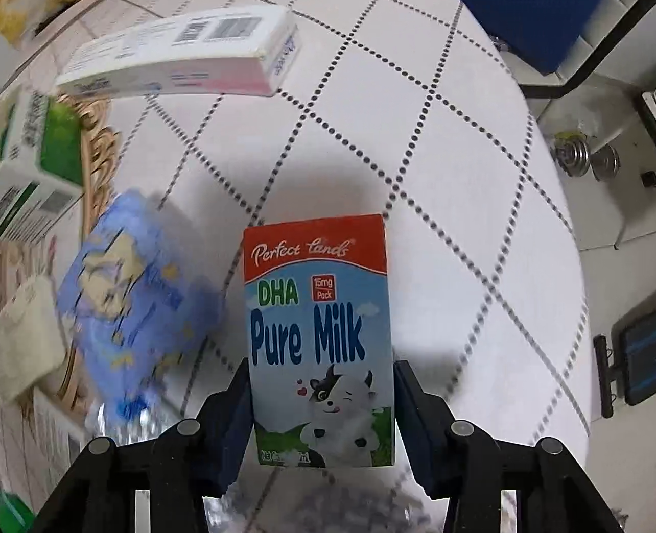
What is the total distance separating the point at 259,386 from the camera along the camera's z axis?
9.3cm

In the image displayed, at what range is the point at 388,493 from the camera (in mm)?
117

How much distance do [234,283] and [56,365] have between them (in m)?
0.156

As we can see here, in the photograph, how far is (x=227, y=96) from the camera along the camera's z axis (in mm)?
152

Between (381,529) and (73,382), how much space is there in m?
0.203

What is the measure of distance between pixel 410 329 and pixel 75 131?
26.5cm

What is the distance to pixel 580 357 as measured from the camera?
11.3 cm

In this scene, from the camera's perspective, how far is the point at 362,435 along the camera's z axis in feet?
0.286

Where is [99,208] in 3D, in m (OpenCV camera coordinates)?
(-0.139, -0.038, 0.155)

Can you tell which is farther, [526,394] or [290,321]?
[526,394]

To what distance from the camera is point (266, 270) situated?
9.7 centimetres

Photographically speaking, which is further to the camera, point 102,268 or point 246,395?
point 102,268

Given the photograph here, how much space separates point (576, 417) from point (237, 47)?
250 mm

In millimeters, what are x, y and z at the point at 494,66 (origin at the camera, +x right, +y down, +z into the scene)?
(94, -116, 135)

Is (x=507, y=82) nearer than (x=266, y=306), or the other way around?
(x=266, y=306)

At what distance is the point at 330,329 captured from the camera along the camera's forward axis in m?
0.092

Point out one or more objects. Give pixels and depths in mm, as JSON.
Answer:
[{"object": "blue packet", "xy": [133, 292], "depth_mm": 119}, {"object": "pure milk carton", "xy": [319, 338], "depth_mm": 92}]

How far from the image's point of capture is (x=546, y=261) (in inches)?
4.76
